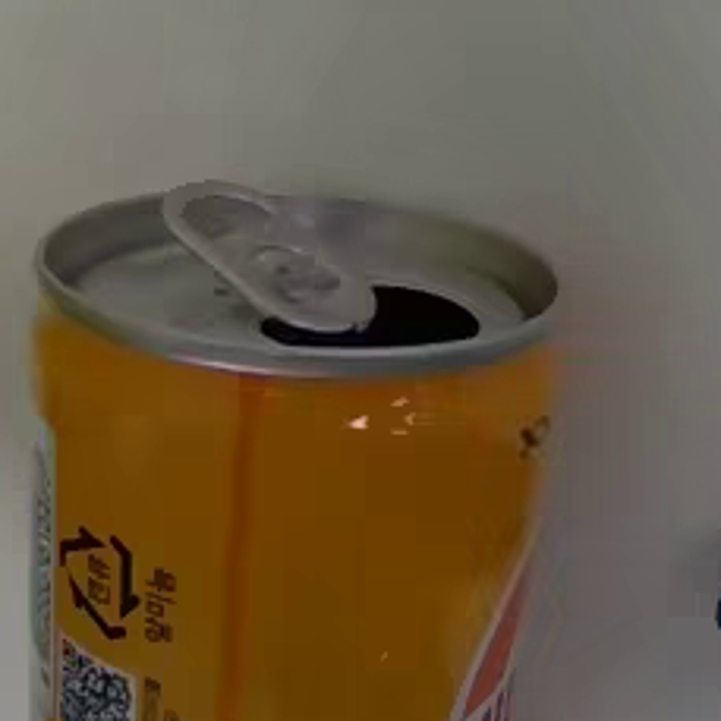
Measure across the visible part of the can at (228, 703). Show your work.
Real size ≈ 4.6 cm
Endpoints: (37, 701), (510, 706)
Size in the image = √((510 - 37)² + (706 - 701)²) = 473 px
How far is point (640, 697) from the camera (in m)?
0.147
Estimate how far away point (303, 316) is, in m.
0.114
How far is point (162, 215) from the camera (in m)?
0.148
